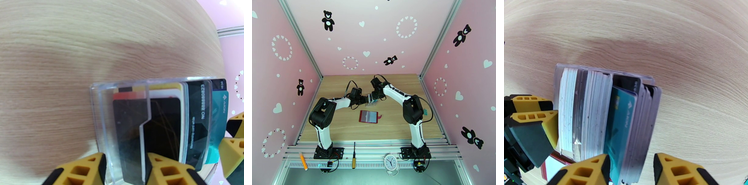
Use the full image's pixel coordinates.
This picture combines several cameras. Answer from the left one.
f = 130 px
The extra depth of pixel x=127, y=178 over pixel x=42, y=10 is 3.1 cm.
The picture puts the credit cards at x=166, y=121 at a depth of 8.2 cm.
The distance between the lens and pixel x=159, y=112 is 8.4 cm.
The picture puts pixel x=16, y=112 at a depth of 6.6 cm.
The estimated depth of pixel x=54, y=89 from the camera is 8.4 cm.
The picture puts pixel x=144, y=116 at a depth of 9.1 cm.
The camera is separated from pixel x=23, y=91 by 7.0 cm.
